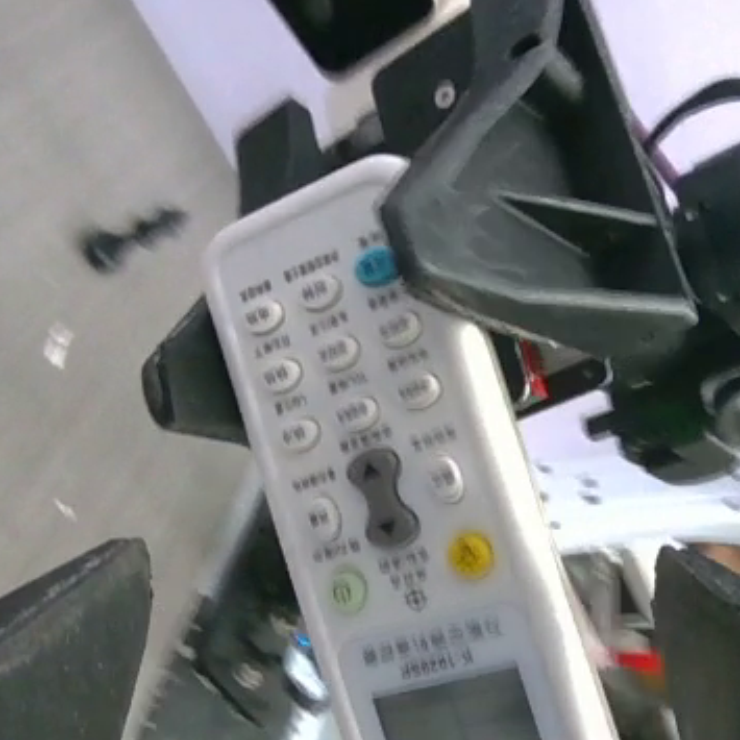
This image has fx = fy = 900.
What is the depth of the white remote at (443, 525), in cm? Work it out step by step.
True size ≈ 4.6 cm
Endpoints: (292, 574), (536, 495)
Size in pixels = √((536 - 292)² + (574 - 495)²) = 256 px
Depth = focal length × true size / size in pixels = 900 × 4.6 / 256 = 16.2 cm
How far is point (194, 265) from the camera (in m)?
0.61
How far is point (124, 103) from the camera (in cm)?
59.1
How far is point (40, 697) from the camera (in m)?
0.10
